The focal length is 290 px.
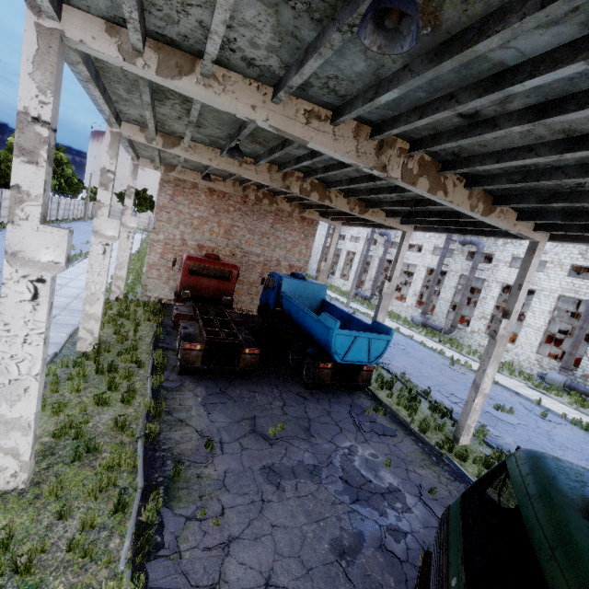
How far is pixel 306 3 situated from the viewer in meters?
3.38

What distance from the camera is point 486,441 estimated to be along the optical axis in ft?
37.1

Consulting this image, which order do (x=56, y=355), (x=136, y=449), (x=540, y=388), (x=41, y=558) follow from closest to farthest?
1. (x=41, y=558)
2. (x=136, y=449)
3. (x=56, y=355)
4. (x=540, y=388)

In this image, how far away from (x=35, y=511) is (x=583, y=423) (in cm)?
2355

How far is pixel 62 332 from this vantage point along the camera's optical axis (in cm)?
1162

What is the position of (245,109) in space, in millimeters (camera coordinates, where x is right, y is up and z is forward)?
(-891, 3341, 5332)

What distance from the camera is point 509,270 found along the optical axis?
27.4m

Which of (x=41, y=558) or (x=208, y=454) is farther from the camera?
(x=208, y=454)

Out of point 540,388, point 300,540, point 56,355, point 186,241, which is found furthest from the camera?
point 540,388

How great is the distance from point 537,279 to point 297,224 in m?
21.4

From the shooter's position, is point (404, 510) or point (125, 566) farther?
point (404, 510)

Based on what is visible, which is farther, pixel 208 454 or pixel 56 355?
pixel 56 355

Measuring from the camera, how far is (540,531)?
2867 millimetres

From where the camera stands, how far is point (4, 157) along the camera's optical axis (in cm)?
3731

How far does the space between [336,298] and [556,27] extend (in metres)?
35.2

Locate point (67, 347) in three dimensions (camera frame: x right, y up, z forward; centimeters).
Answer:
(-821, -191, 1066)

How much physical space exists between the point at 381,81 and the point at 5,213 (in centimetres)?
4144

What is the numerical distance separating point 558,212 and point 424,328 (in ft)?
87.5

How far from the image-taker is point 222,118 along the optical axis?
761 cm

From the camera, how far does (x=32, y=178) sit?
4.45 metres

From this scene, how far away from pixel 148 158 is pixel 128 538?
650 inches

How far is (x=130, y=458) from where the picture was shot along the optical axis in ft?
21.0

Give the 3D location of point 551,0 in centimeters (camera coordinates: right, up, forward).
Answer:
(221, 253, 253)
